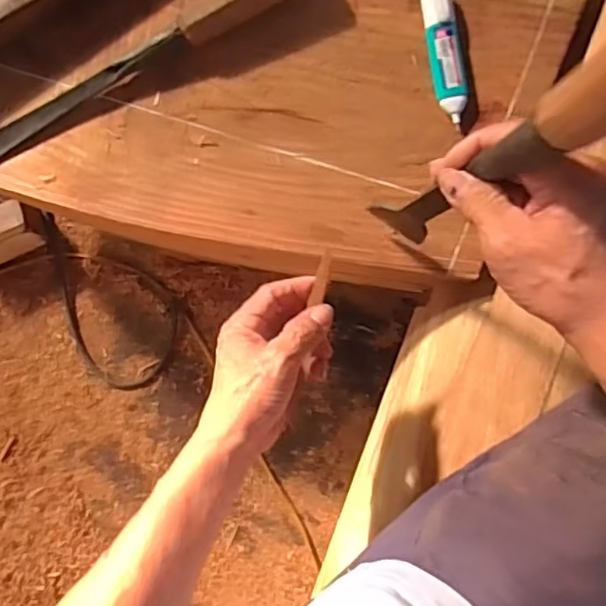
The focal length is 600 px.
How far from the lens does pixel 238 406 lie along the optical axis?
0.408 metres

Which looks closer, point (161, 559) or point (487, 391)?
point (161, 559)

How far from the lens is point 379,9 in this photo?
533mm

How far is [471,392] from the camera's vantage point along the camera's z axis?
0.529 metres

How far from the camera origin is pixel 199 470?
0.395m

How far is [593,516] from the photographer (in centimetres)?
36.4

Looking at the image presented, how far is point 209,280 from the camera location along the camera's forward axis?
2.862 ft

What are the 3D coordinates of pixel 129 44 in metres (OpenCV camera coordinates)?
(-0.158, -0.234, 0.535)

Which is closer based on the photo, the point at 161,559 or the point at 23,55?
the point at 161,559

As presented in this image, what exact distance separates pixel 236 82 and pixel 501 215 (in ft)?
0.980

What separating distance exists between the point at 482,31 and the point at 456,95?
0.210 feet

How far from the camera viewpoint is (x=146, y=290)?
2.877 feet

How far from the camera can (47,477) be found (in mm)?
873

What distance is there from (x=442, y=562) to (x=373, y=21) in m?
0.432

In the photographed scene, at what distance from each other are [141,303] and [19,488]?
334 mm

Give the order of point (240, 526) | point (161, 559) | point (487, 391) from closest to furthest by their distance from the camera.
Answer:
1. point (161, 559)
2. point (487, 391)
3. point (240, 526)

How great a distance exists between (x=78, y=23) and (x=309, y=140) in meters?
0.247

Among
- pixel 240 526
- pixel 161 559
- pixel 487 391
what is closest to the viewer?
pixel 161 559

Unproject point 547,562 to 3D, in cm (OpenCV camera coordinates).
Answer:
(13.9, 14.9, 36.0)

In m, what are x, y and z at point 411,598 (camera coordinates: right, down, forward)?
(0.063, 0.176, 0.364)

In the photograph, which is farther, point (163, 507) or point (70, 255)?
point (70, 255)

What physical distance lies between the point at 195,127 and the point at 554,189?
325 millimetres

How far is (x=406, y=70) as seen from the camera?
529mm
